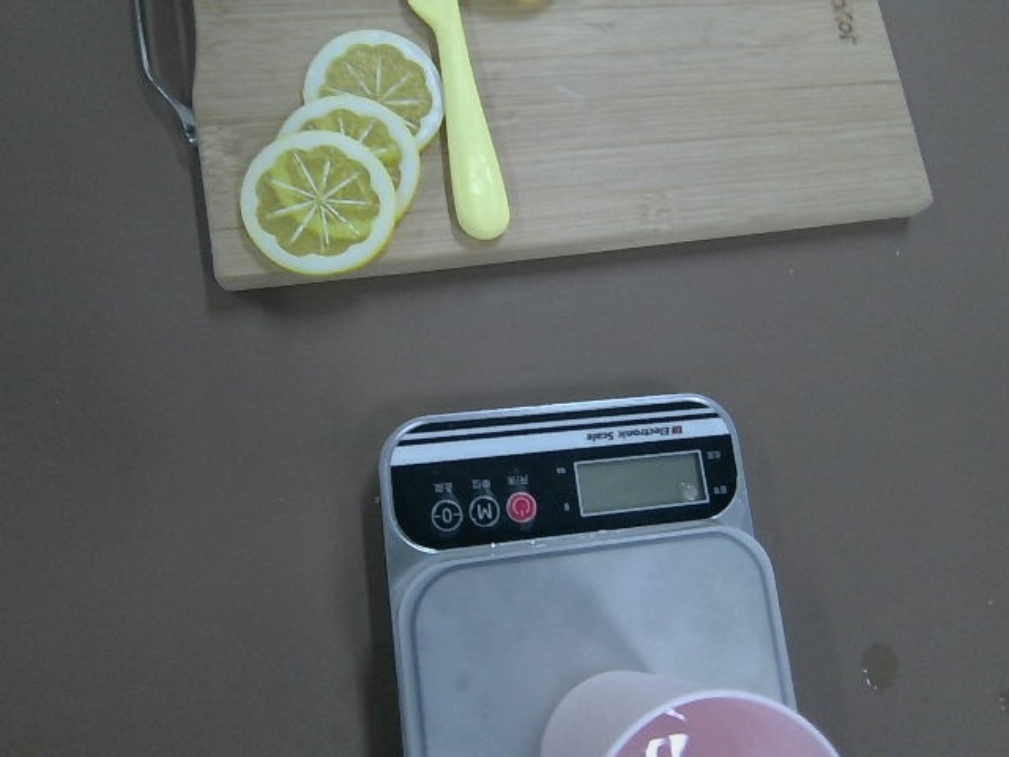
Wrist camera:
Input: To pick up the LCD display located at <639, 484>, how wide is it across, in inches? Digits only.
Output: 0.9
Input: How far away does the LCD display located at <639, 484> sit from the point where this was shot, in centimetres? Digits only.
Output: 29.2
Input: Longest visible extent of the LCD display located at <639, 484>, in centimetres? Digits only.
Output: 5.3
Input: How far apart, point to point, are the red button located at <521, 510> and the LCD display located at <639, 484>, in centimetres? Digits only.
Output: 4.9
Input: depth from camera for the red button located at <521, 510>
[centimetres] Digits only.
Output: 28.0
